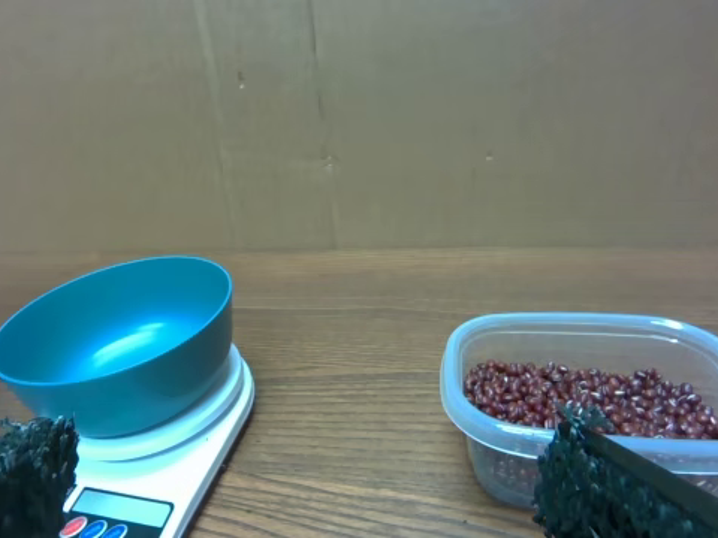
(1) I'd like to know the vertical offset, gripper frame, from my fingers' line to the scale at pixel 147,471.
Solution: 18 cm down.
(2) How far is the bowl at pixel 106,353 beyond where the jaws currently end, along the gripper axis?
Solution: 26 cm.
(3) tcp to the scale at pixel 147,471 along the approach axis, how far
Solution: 15 cm.
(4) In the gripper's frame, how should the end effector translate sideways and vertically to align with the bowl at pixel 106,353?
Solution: 17 cm to the left, 16 cm down.
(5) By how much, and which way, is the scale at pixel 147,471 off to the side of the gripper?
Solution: 11 cm to the left.
